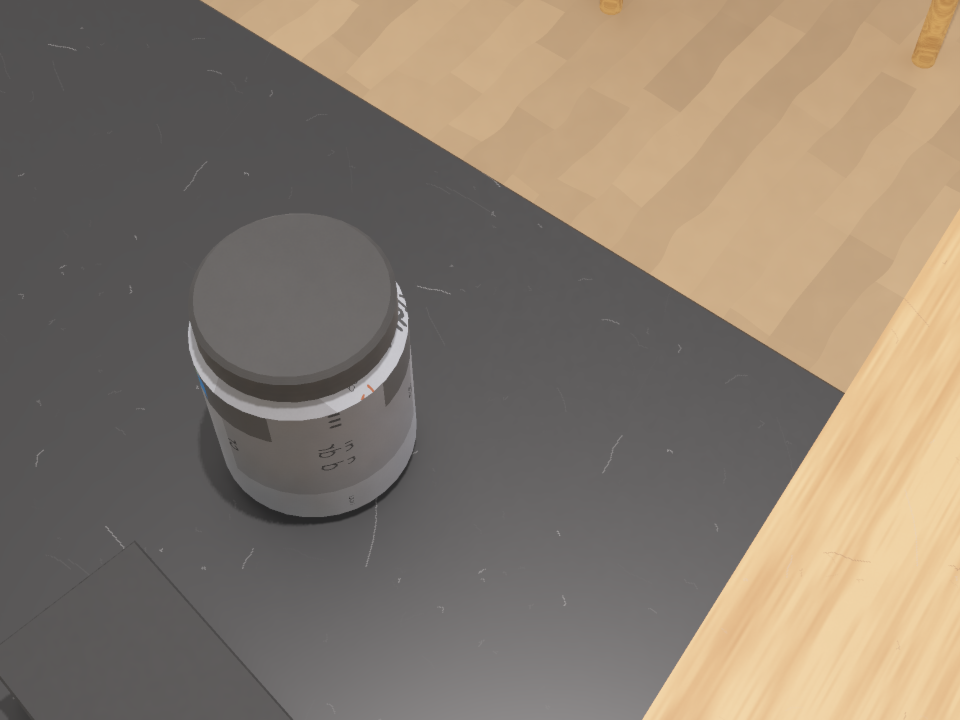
the jar at x=304, y=363 z-depth (centimetres): 46
camera-to-spot at pixel x=358, y=416 distance (centimetres): 49
measured depth of the spot at pixel x=181, y=341 (centimetres): 59
the spot at pixel x=260, y=307 range from camera (centimetres): 48
the spot at pixel x=763, y=566 depth from viewpoint (centimetres): 53
